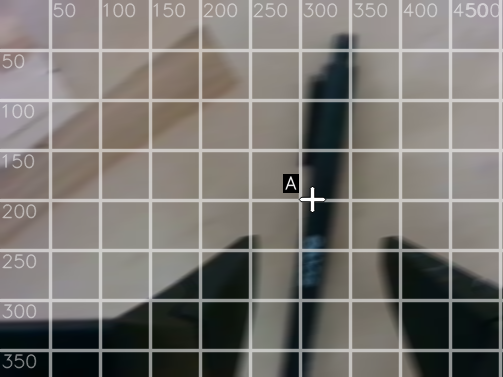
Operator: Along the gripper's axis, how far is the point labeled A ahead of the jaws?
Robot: 0.010 metres
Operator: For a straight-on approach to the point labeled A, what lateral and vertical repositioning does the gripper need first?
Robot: left 0.003 metres, up 0.014 metres
